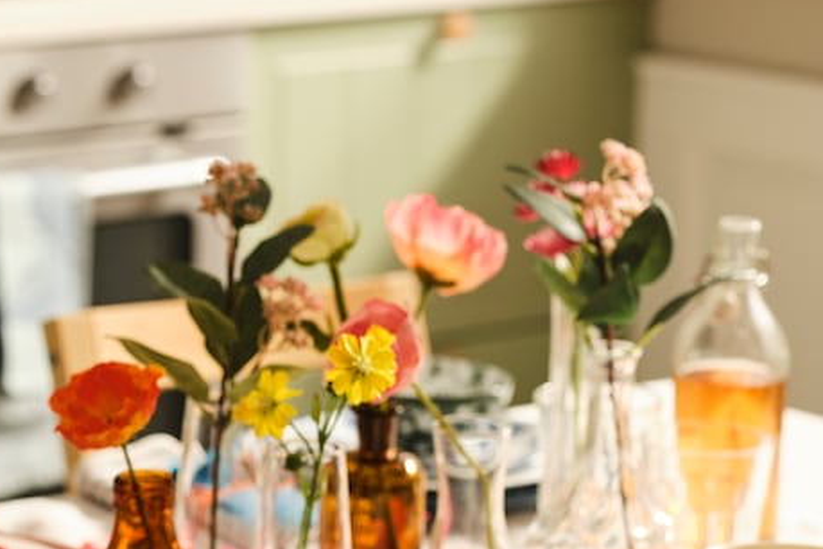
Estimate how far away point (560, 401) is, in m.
2.15
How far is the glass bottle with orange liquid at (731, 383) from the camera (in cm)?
218.6
